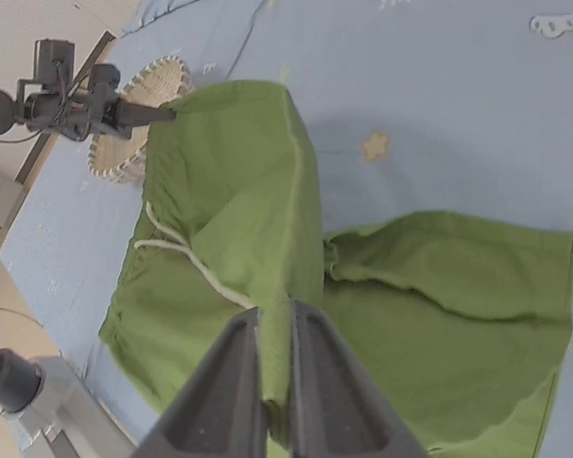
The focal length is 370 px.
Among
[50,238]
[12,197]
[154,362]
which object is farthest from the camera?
[12,197]

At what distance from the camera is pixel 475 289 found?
27.2 cm

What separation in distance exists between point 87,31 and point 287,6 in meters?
2.587

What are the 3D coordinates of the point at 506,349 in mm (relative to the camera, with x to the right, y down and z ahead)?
(157, 94, 251)

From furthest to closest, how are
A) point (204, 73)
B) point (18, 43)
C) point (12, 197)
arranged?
point (12, 197) > point (18, 43) > point (204, 73)

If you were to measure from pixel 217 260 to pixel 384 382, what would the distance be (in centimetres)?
19.8

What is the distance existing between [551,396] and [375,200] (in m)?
0.229

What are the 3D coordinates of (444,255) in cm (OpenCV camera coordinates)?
(12.7, 2.6, 29.3)

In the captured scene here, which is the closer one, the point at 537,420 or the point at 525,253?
the point at 537,420

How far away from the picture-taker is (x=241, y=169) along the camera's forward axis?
15.95 inches

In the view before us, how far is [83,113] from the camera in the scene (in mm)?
410

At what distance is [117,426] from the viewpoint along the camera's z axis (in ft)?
1.527

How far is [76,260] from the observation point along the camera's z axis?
69.7 centimetres

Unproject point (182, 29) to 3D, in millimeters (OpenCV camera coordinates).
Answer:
(-285, -527, 864)

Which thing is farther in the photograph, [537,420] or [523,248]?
[523,248]

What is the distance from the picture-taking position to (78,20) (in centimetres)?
225.8

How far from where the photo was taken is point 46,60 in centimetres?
37.5

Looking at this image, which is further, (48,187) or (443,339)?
(48,187)

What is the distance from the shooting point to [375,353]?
0.297 m

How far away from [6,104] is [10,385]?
0.391 metres

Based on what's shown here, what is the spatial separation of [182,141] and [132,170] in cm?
18.0

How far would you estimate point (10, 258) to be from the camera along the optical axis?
979mm

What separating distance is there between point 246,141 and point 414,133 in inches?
7.13
